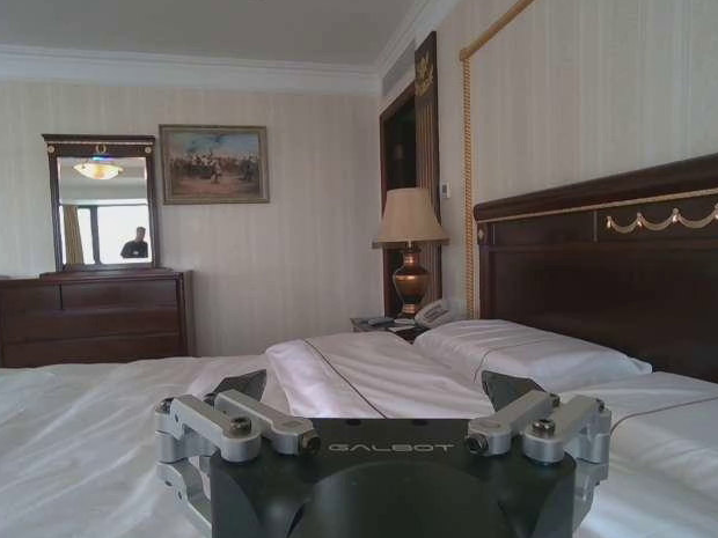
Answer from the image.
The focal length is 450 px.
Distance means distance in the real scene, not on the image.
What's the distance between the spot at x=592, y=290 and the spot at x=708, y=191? 0.48 m.
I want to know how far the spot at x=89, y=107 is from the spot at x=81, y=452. 3.22 m.
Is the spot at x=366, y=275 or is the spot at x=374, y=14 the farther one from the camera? The spot at x=366, y=275.
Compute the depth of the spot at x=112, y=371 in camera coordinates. 1.48 m.
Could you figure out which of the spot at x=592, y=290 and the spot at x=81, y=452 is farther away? The spot at x=592, y=290.
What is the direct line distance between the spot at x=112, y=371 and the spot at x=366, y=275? 2.53 m.
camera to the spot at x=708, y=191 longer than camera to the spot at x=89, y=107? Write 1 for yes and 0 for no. 0
